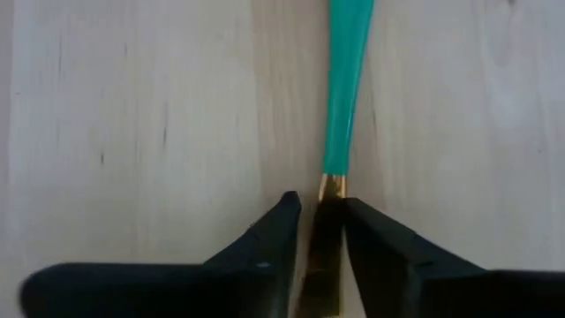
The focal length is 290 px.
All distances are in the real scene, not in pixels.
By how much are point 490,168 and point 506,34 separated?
1.93 inches

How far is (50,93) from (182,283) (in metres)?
0.097

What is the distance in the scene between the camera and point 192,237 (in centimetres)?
9.0

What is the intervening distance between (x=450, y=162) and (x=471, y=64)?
37 mm

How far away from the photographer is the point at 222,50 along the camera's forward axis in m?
0.097

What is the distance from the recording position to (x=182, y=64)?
9.7 cm

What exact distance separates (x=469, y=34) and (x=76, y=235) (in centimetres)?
15.1

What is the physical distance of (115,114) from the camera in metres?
0.095

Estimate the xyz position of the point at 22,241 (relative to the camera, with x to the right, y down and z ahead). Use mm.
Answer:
(-84, 26, 91)

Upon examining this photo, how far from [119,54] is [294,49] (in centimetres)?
5.9

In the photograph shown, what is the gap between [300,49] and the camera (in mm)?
95

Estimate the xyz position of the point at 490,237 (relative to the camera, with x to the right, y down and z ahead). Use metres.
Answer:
(0.071, 0.026, 0.097)

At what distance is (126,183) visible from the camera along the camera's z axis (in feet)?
0.305

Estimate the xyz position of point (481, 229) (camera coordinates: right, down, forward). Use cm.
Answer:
(6.8, 2.3, 9.7)

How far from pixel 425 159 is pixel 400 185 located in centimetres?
1.3

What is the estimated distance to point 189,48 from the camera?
0.097m

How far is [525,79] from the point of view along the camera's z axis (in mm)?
101

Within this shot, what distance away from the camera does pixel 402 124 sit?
0.316ft
